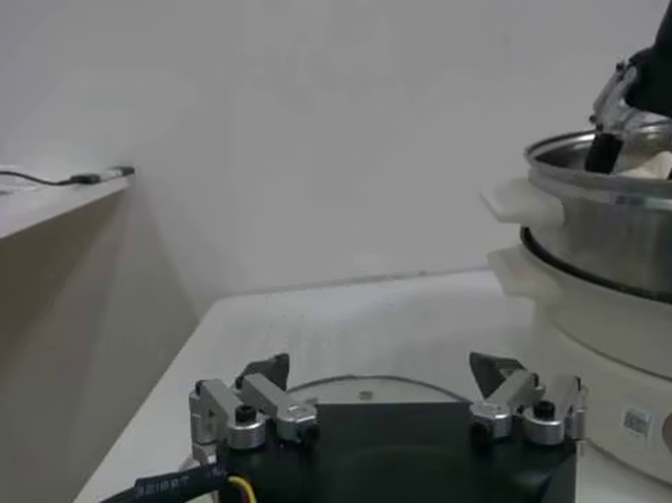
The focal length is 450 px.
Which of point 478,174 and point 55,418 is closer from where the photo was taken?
point 478,174

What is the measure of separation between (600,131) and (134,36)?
587 mm

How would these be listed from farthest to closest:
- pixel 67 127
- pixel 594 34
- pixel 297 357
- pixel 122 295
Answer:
pixel 122 295 > pixel 67 127 > pixel 594 34 > pixel 297 357

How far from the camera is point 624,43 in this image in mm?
565

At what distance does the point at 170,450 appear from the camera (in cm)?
41.2

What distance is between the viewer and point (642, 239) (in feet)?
0.838

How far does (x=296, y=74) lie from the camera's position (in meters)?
0.617

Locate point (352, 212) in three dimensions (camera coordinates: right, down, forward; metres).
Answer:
(0.026, -0.058, 0.673)

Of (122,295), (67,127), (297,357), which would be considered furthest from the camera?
(122,295)

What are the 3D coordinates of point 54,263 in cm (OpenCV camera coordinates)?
(-45.2, 1.9, 73.9)

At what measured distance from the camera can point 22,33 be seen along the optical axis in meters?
0.631

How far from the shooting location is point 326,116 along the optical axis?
0.632 metres

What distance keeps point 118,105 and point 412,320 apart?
1.671ft

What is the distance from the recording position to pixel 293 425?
155mm

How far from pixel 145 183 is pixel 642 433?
67.0 centimetres

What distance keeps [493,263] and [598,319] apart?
0.349 ft

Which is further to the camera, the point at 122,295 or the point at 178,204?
the point at 122,295

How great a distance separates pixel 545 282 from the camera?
1.085 feet

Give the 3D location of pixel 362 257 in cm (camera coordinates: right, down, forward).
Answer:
(4.1, 1.0, 69.5)

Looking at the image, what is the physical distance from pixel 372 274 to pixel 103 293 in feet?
1.449

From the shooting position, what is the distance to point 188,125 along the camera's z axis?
0.653 meters

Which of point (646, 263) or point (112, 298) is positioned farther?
point (112, 298)

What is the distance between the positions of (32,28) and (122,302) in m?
0.412
